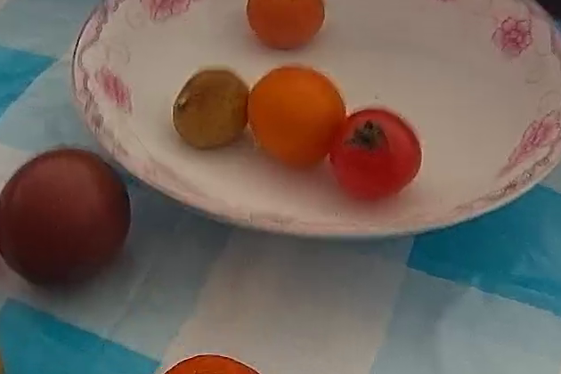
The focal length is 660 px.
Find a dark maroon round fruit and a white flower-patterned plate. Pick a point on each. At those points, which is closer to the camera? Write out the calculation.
Dark maroon round fruit: at (61, 213), depth ≈ 18.2 cm
White flower-patterned plate: at (427, 36), depth ≈ 25.5 cm
Comparison: 18.2 < 25.5
Closer: dark maroon round fruit
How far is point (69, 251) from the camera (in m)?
0.18
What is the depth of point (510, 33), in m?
0.23
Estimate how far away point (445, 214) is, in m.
0.17
